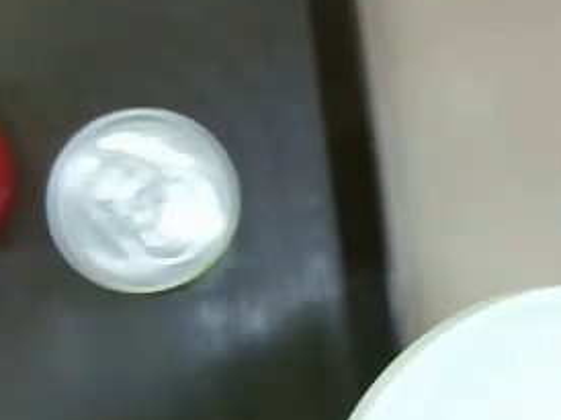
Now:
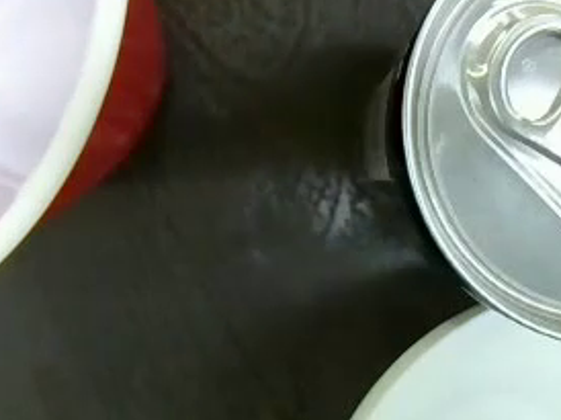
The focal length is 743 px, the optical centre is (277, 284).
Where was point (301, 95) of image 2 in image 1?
hidden
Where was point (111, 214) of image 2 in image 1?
out of view
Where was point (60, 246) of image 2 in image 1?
out of view
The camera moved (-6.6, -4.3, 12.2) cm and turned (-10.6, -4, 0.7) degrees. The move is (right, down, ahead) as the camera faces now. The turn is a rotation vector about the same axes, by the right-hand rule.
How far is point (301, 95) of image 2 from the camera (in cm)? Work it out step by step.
Same point in image 1: hidden, so can't triangulate
Estimated depth ≈ 19.1 cm
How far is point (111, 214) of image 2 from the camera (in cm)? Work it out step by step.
Same point in image 1: out of view, so can't triangulate
Estimated depth ≈ 19.6 cm
